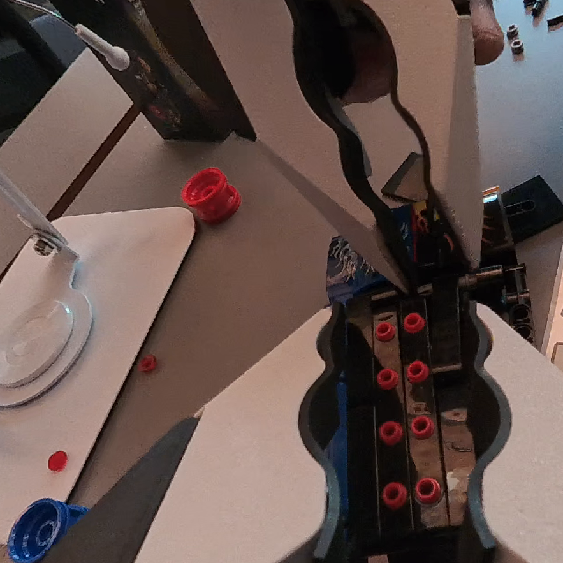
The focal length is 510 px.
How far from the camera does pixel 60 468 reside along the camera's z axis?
0.301m

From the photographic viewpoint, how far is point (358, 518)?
11.2 centimetres

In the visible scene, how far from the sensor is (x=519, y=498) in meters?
0.066

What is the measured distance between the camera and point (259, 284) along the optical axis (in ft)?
1.031

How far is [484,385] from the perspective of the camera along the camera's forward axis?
3.71 inches

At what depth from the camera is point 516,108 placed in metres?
0.293

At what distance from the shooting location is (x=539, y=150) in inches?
10.46

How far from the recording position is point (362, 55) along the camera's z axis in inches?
7.52

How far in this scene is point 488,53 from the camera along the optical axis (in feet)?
0.578
